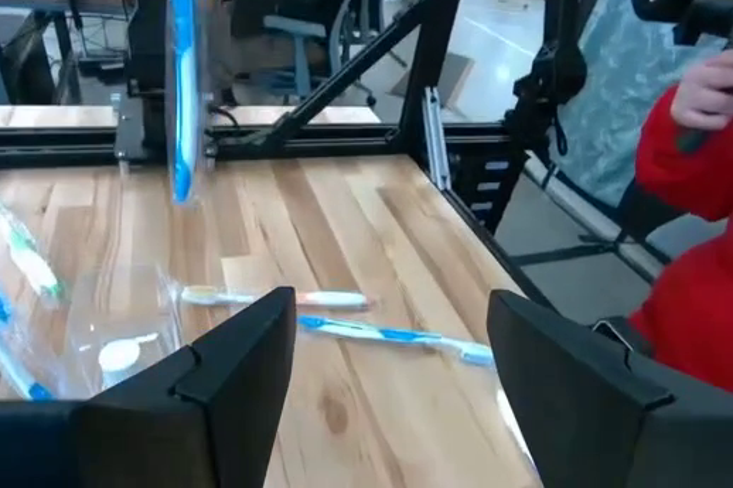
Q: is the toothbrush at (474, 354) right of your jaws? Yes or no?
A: Yes.
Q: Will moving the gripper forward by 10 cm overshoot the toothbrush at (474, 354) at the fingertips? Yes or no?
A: No.
